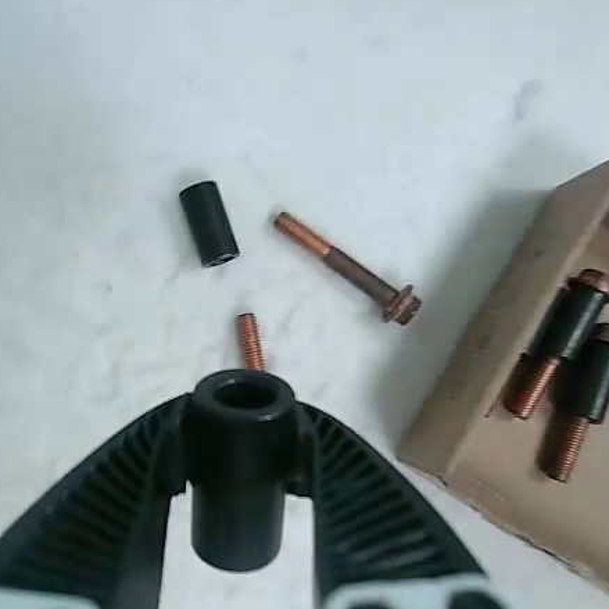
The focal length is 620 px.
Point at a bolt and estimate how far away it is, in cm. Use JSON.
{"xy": [344, 268], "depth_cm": 27.3}
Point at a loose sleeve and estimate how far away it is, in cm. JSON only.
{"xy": [210, 225], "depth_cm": 26.2}
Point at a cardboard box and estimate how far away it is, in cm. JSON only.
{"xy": [494, 351], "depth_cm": 24.9}
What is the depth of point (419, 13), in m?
0.295
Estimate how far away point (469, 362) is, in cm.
26.3
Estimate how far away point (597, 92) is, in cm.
30.3
